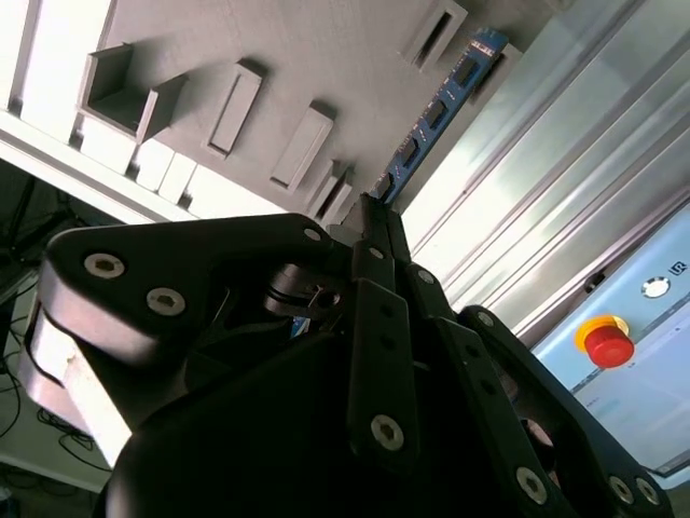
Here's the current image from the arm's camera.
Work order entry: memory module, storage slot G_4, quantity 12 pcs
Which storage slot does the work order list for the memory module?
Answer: The work order lists storage slot G_4.
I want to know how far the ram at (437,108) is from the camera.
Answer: 6.1 inches
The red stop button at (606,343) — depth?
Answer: 11.3 inches
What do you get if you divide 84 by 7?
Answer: 84 divided by 7 is 12.
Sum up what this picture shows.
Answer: A black robot gripper holds a blue circuit board over a grey fixture panel, with metal rails and a control panel off to the right.
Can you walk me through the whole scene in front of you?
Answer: My black gripper fills the lower part of the view, with its fingertips at a thin blue circuit board carrying dark chips. Beyond it is a grey panel with several raised slots and an open grey box-like holder, next to bright metal rails. On the right is a light blue control panel with a red button on a yellow base, and some cables lie in the darker area on the left.
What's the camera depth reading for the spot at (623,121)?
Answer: 10.2 inches
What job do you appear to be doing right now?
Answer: I seem to be handling a blue memory module with my gripper, perhaps to place it in or take it from a holder.
